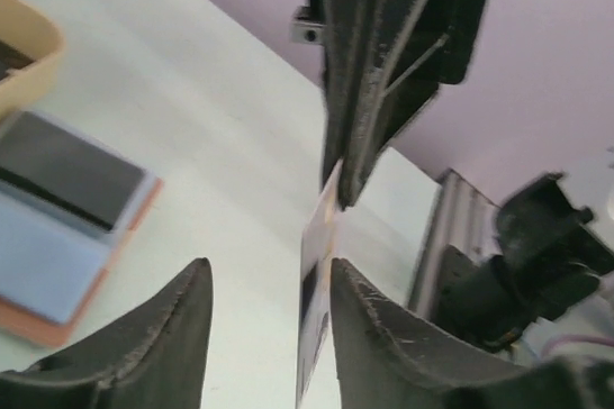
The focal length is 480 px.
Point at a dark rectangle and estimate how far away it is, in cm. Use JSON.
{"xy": [53, 164], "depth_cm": 29.7}
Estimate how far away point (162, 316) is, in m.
0.10
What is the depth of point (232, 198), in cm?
40.0
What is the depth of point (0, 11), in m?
0.35
